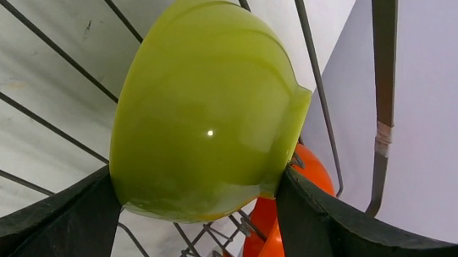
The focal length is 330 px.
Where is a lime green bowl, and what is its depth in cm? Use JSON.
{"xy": [213, 105], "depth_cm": 11.1}
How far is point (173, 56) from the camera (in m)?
0.110
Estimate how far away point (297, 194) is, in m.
0.111
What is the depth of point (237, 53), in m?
0.117
